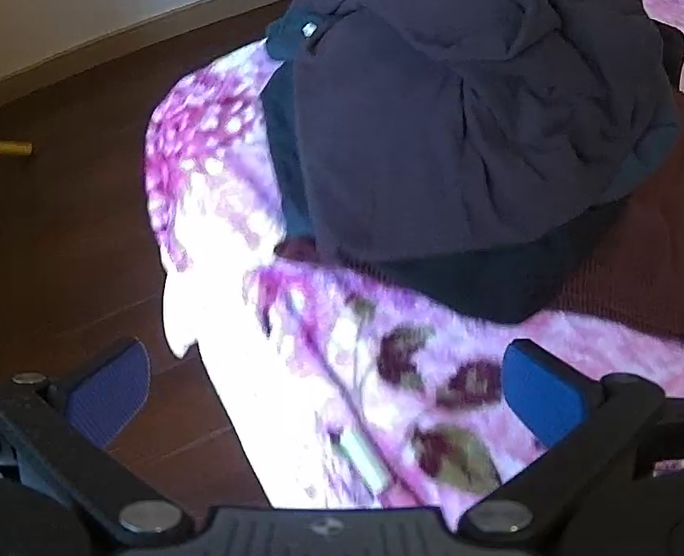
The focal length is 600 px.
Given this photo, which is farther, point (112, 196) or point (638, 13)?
point (112, 196)

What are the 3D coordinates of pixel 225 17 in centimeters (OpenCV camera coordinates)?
(-29.8, -65.8, 138.0)

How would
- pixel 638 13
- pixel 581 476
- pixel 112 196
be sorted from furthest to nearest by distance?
1. pixel 112 196
2. pixel 638 13
3. pixel 581 476

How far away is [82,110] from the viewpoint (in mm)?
1200

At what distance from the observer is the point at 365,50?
1.430ft

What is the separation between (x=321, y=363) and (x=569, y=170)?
0.769 feet

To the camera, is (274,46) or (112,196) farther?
(112,196)

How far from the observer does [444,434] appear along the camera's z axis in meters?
0.39

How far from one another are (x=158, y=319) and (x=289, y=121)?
2.023 feet

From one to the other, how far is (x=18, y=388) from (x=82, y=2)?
1.35m

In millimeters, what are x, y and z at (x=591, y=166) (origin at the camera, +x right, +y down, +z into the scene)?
(198, -84, 433)

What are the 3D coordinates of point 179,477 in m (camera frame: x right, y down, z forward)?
(-0.247, 0.313, 0.856)

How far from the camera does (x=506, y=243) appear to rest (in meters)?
0.43

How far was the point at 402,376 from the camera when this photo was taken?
0.41m

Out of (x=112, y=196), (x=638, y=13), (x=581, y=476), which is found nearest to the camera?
(x=581, y=476)

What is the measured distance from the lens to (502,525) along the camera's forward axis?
0.06 metres

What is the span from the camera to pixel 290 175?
442mm

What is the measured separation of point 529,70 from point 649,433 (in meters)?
0.38

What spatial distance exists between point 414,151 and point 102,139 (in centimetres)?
95.7

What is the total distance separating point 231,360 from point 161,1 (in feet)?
3.56

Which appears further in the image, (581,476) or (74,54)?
(74,54)

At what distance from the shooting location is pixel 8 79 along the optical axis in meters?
1.17

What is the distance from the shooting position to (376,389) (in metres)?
0.41
